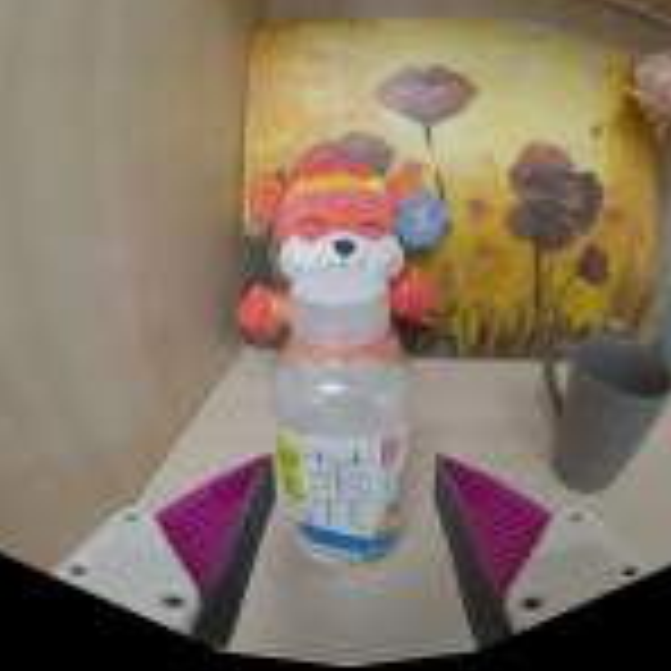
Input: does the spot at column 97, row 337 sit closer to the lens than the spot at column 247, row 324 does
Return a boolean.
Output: True
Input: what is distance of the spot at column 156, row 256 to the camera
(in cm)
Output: Around 28.9 centimeters
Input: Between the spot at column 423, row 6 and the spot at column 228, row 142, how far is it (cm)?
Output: Around 29.9 centimeters
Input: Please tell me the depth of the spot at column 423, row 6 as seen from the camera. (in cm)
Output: Around 35.1 centimeters
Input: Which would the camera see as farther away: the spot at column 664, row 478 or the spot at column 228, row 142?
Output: The spot at column 228, row 142
